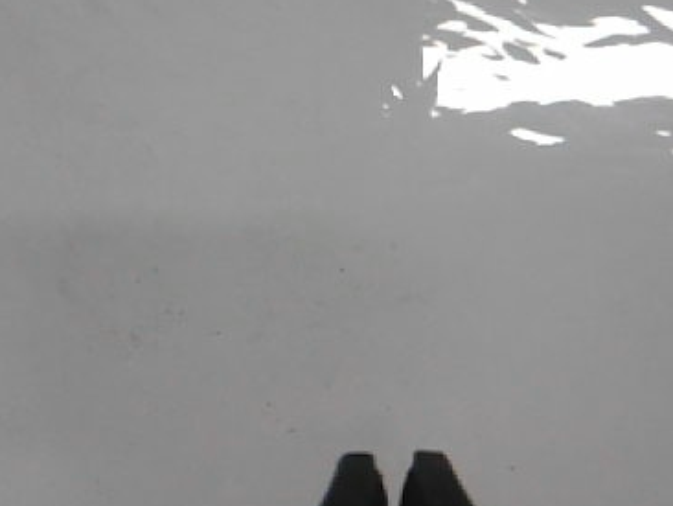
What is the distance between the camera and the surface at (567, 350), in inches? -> Roughly 6.5 inches
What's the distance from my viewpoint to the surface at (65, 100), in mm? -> Roughly 177 millimetres
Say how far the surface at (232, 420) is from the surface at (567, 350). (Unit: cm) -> Roughly 6.3 centimetres
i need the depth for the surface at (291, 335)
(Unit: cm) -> Roughly 16.7 centimetres
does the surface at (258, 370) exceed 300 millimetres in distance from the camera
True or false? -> False
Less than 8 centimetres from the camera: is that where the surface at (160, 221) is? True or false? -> False
